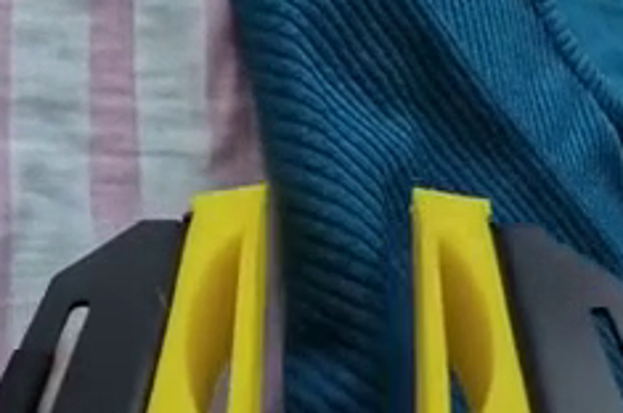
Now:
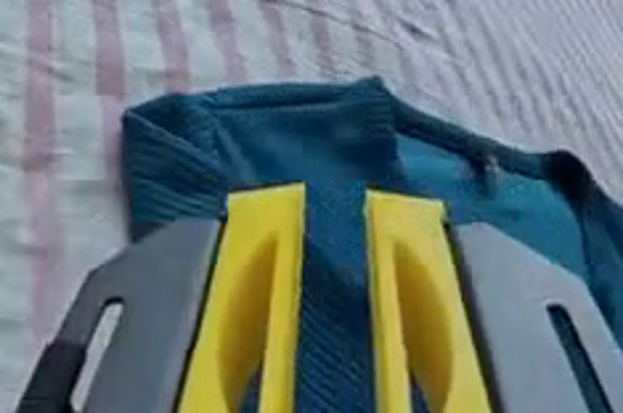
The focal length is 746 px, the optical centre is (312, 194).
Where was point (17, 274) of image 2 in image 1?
[70, 35]
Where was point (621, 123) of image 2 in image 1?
out of view
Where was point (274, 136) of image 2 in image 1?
out of view
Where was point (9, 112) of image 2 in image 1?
out of view
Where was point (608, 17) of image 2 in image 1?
out of view
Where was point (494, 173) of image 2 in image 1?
out of view
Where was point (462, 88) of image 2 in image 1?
out of view
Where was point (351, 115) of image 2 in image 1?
out of view
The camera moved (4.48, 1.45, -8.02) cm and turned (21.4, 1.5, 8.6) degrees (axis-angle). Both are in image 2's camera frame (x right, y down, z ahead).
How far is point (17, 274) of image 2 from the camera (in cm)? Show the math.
Match in image 1: (70, 35)
Lens distortion: too large to triangulate
Estimated depth ≈ 32.0 cm
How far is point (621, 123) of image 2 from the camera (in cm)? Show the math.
Match in image 1: out of view, so can't triangulate
Estimated depth ≈ 98.0 cm
